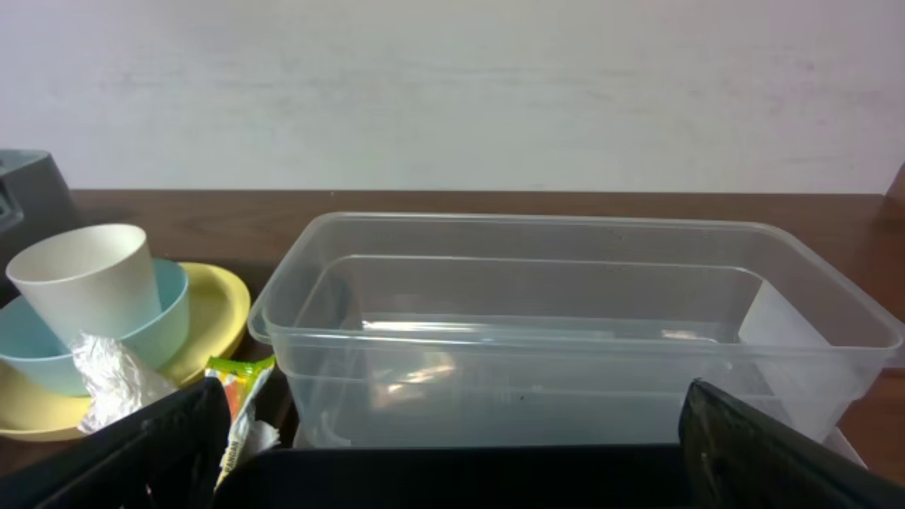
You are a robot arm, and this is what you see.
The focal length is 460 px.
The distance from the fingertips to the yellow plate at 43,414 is 33.2 centimeters.
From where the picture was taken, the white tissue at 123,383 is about 24.7 centimeters away.
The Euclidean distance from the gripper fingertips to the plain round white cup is 29.5 centimeters.
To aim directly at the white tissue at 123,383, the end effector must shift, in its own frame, down.
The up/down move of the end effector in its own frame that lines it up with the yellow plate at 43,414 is 14.4 centimeters down.
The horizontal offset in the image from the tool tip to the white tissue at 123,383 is 17.7 centimeters left.
